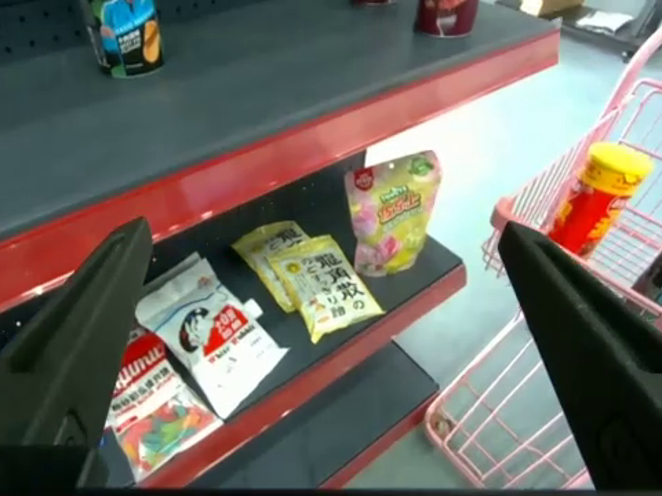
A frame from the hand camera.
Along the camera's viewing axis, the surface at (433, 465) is 1.034 m out.
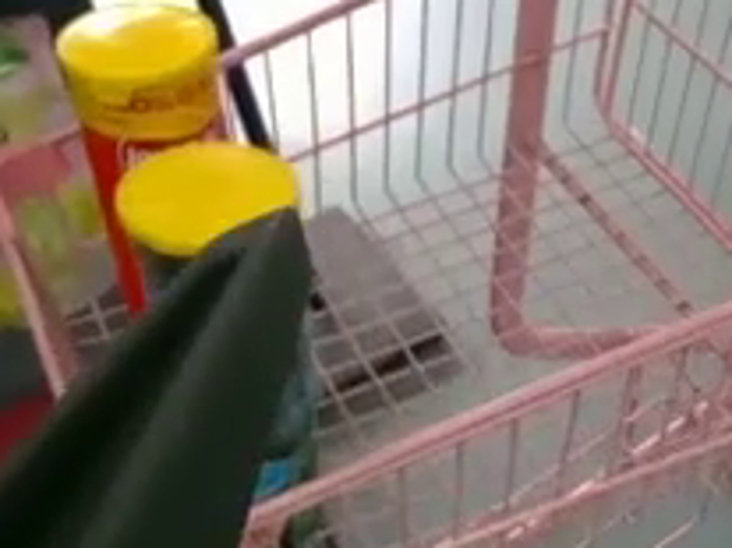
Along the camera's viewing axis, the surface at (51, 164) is 0.680 m out.
